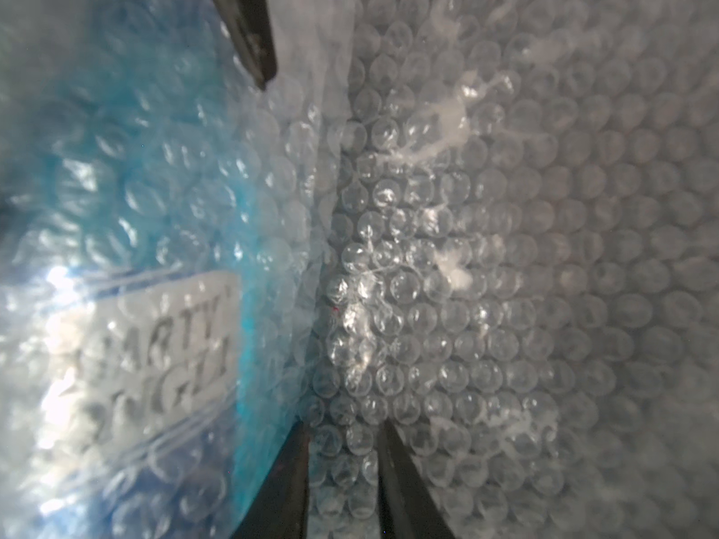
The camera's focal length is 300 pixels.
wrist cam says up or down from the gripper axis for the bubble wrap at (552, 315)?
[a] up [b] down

[a] up

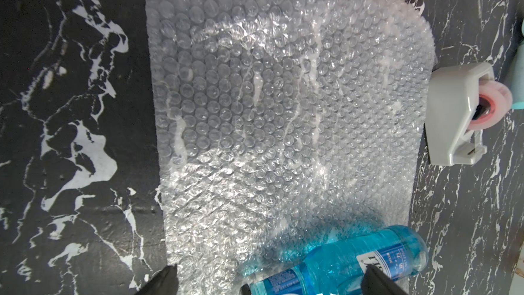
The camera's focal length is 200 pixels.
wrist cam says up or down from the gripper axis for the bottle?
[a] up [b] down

[b] down

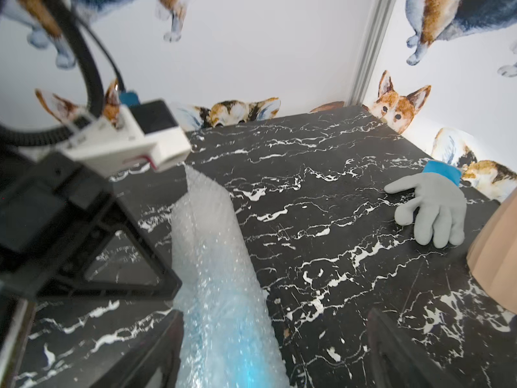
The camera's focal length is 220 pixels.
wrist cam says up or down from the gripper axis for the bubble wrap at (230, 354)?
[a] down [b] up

[a] down

